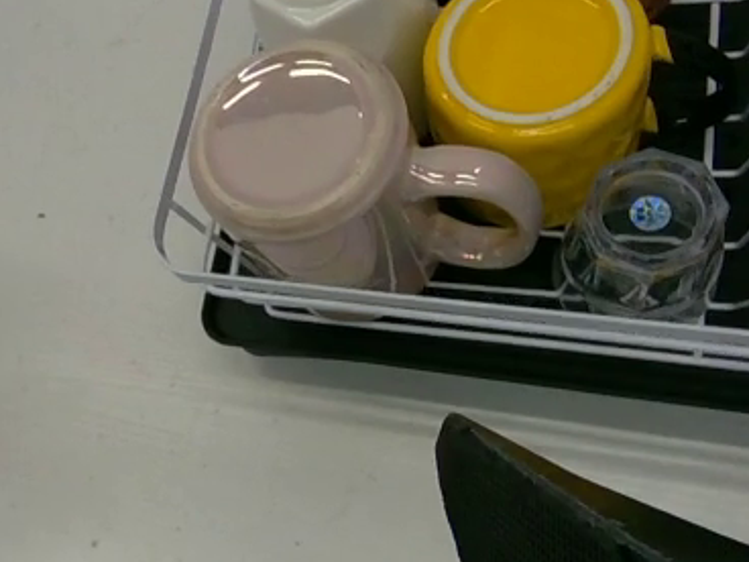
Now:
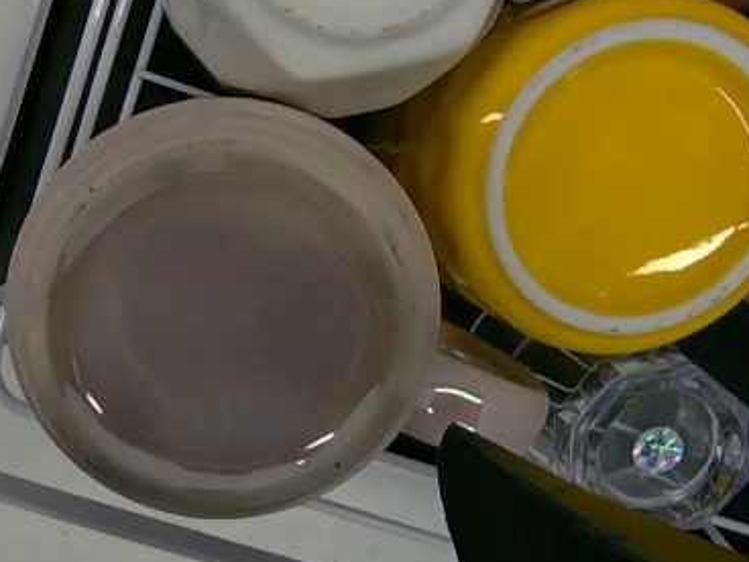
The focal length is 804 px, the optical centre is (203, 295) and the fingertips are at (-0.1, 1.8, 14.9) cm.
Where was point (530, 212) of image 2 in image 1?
[473, 73]
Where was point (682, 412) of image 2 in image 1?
[657, 181]
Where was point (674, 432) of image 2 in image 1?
[656, 197]
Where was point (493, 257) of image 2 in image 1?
[458, 103]
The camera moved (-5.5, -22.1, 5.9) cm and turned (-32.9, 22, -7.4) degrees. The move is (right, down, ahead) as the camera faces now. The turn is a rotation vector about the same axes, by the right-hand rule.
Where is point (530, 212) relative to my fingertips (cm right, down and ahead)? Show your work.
In image 1: (473, 73)
Lens distortion: small
Without the rotation = (473, 73) rotated by (32.9, -22, 7.4) degrees = (260, -525)
Disparity in y = -525 - 212 = -737 px
Pixels from centre = -525 - 295 = -820 px
Depth = (focal length · move down - pixels from centre · move ahead) / disparity = (804 · (-22.1) - (-820) · 5.9) / (-737) = (-17768.4 - (-4838)) / (-737) = -12930.4 / (-737) = 17.5 cm
Right of the camera = (x - centre x) · depth / focal length = (530 - 203) · 17.5 / 804 = 7.1 cm
Down from the camera = (y - centre y) · depth / focal length = (212 - 295) · 17.5 / 804 = -1.8 cm
From the fingertips = (right, down, depth) - fingertips = (7.1, -1.8, 17.5) - (-0.1, 1.8, 14.9) = (7.2, -3.6, 2.6) cm
If I closed now, would that point be between the fingertips? no
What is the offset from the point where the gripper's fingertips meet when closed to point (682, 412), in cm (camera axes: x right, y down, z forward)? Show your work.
In image 1: (657, 181)
Lens distortion: small
Without the rotation = (657, 181) rotated by (32.9, -22, 7.4) degrees = (408, -285)
Disparity in y = -285 - 412 = -697 px
Pixels from centre = -285 - 295 = -580 px
Depth = (focal length · move down - pixels from centre · move ahead) / disparity = (804 · (-22.1) - (-580) · 5.9) / (-697) = (-17768.4 - (-3422)) / (-697) = -14346.4 / (-697) = 20.6 cm
Right of the camera ≈ 12.4 cm
Down from the camera ≈ 3.0 cm
From the fingertips = (right, down, depth) - fingertips = (12.4, 3.0, 20.6) - (-0.1, 1.8, 14.9) = (12.5, 1.2, 5.7) cm
If I closed now, would that point be between the fingertips? no
